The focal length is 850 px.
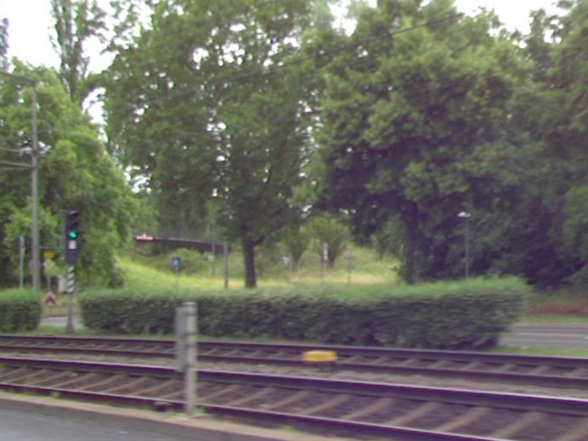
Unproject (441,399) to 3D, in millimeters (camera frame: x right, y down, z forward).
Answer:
(1631, 1920, 9147)

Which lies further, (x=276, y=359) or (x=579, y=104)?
(x=579, y=104)

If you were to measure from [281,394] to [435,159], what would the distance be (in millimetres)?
18404

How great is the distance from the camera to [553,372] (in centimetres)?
1236

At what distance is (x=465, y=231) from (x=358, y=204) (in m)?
16.5

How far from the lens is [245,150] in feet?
121

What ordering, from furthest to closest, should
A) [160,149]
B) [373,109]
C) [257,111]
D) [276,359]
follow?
[160,149] > [257,111] > [373,109] > [276,359]

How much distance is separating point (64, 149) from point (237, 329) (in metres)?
37.7

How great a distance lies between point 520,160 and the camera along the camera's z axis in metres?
28.5

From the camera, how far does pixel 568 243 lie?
31.0 metres

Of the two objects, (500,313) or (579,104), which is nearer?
(500,313)

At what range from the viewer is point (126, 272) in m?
69.6

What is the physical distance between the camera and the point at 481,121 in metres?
27.2

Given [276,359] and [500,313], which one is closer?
[500,313]

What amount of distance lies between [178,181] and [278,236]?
4755mm

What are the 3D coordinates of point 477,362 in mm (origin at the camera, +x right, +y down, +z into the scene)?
(3037, 2268, 13589)

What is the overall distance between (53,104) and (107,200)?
22.8 ft

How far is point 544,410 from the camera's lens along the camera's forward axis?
8.10 metres

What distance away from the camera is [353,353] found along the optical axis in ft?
51.2

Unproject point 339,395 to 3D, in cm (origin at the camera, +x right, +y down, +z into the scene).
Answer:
(56, 206, 1015)

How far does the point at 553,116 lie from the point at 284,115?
33.0 ft

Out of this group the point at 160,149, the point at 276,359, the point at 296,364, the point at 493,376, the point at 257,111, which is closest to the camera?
the point at 493,376

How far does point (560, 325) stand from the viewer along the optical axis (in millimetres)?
23175
